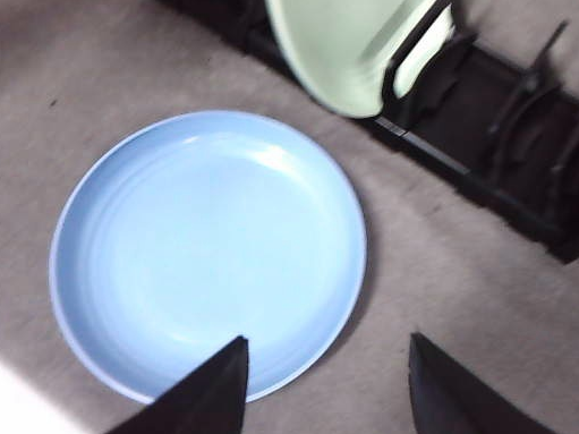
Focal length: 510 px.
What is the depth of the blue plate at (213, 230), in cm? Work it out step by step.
True size ≈ 20.2 cm
Edge pixels: (50, 259), (365, 252)
Apparent size = √((365 − 50)² + (259 − 252)²) = 315 px
Distance = focal length × true size / apparent size = 510 × 20.2 / 315 = 32.7 cm
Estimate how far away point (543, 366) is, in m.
0.344
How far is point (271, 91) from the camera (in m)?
0.408
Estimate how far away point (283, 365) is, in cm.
32.0
